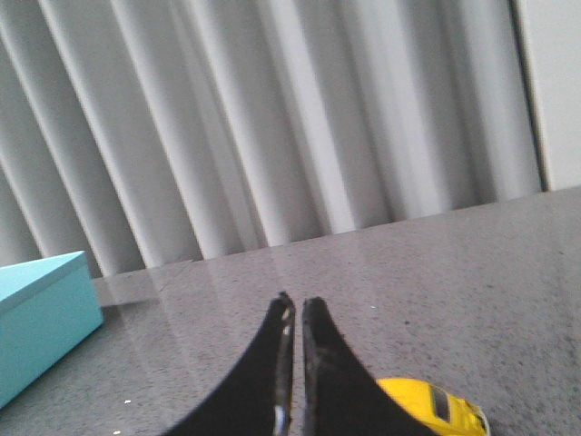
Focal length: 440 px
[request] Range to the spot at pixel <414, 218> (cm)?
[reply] Roughly 70.1 centimetres
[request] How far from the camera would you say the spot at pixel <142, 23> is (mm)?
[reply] Roughly 688 millimetres
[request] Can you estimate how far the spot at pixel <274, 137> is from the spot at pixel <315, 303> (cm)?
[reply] Roughly 62.4 centimetres
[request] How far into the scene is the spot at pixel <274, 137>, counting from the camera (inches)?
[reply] Roughly 28.2 inches
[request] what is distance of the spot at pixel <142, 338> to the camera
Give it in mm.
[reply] Roughly 530 millimetres
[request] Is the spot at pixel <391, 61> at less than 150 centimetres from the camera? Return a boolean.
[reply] True
